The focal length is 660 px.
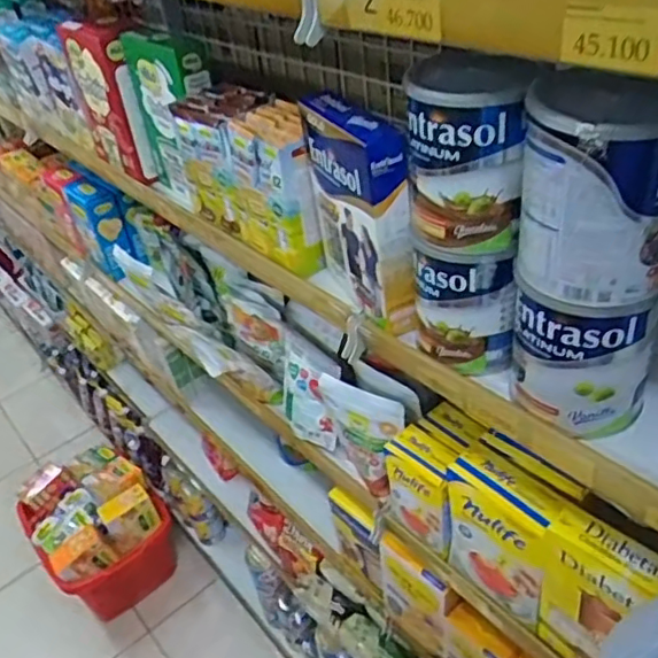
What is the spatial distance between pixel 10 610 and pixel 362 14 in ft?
5.956

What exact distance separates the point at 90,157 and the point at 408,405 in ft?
2.110

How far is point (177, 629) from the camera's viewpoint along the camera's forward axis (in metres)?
1.654

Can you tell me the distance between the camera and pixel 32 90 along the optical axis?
1.089 m

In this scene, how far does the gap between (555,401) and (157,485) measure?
4.904 ft

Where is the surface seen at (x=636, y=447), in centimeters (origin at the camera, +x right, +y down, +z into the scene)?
(22.4, 8.6, 48.1)

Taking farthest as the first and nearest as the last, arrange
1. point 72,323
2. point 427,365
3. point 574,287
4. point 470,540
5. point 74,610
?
point 72,323 → point 74,610 → point 470,540 → point 427,365 → point 574,287

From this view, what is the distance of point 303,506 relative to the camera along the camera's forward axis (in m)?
1.154

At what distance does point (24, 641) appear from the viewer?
1.676 m

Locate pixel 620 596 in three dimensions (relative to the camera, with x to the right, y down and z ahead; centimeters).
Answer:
(23.6, 21.7, 53.9)

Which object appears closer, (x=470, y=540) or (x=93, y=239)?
(x=470, y=540)

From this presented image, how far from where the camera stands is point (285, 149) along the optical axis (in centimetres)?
62.3

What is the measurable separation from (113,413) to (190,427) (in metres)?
0.459

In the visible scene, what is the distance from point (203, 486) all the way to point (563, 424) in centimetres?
118.1

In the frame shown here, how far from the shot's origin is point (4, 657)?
1.659 m

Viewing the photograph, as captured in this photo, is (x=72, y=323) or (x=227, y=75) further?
(x=72, y=323)

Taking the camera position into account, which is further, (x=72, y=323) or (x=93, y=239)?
(x=72, y=323)

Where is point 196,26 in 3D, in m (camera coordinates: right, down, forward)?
(-0.255, -0.583, 1.276)

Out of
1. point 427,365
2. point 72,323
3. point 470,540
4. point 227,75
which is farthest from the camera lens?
point 72,323

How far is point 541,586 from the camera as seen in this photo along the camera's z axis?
0.630m

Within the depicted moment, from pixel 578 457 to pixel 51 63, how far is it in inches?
36.88

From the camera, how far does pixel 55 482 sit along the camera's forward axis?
1.732 metres

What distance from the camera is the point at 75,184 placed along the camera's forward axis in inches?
49.93
